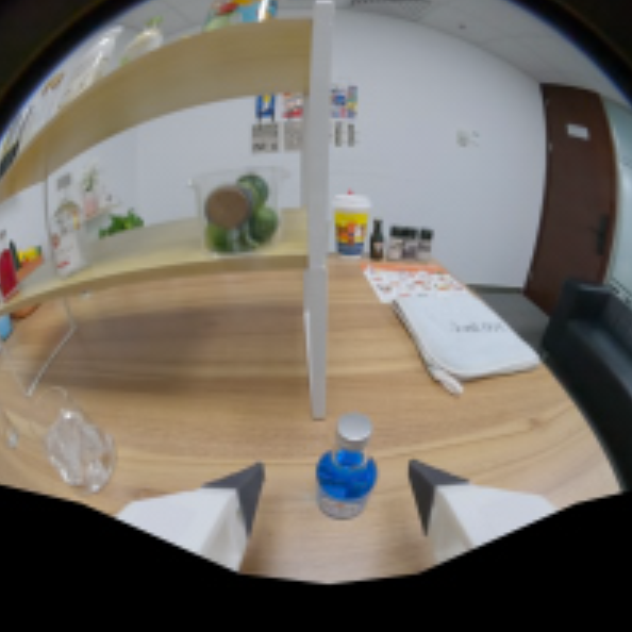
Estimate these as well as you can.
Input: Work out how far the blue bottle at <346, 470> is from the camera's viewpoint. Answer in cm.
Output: 14.7 cm
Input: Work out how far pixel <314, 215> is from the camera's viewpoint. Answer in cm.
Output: 15.6 cm
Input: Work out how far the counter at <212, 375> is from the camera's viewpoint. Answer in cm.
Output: 30.5 cm
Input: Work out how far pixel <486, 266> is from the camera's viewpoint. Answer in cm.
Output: 220.6 cm
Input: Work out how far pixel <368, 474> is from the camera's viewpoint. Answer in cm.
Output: 14.8 cm
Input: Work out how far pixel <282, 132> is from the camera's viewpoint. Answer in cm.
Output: 159.5 cm
